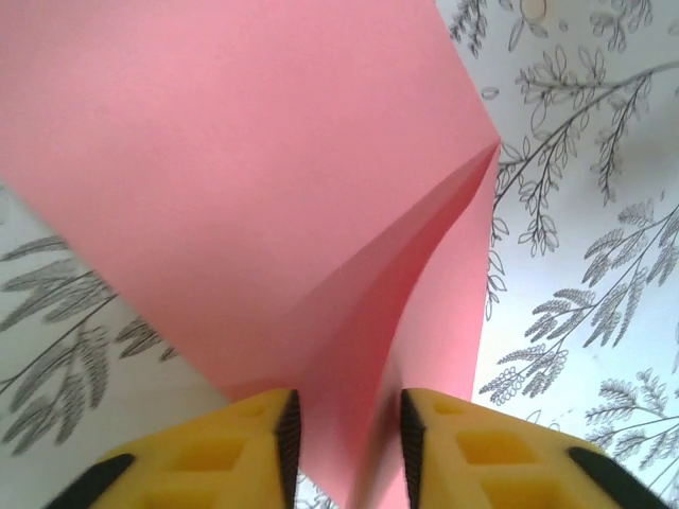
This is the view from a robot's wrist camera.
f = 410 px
- depth of the pink sheet at (265, 191)
- 3.7 in.
- Tell me the distance between the camera and point (237, 167).
- 3.6 in.
- Tell me the distance between the camera and point (619, 212).
- 5.2 in.
